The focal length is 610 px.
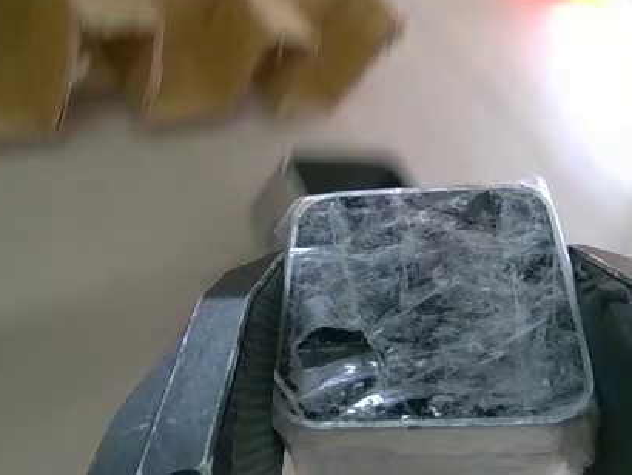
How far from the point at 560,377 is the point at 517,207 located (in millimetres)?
31

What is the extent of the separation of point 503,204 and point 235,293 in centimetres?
4.6

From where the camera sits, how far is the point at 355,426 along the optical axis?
0.08 metres

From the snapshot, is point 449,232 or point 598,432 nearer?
point 598,432

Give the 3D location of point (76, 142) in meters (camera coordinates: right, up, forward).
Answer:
(-0.063, 0.025, 0.166)

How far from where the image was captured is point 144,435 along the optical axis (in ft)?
0.21

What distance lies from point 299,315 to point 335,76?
0.456ft

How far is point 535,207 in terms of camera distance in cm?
9.5

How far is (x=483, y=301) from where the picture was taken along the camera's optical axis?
85 mm

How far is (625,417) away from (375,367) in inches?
1.22

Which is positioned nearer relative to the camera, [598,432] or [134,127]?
[598,432]

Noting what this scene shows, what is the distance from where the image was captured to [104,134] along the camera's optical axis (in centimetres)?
17.2

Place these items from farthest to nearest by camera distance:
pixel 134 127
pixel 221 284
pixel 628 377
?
pixel 134 127, pixel 221 284, pixel 628 377

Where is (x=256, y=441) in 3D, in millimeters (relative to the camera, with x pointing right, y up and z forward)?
(-7, -24, 72)

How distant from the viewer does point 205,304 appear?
0.08 m

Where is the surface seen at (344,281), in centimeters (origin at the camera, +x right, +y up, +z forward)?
(0.4, -0.7, 9.2)

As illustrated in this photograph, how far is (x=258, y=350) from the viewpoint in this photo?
0.254 feet

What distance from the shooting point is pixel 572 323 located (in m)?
0.08

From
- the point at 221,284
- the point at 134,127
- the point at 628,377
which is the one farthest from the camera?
the point at 134,127

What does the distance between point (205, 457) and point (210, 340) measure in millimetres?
15

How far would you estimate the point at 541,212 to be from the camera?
3.72 inches

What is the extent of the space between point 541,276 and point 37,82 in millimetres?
122
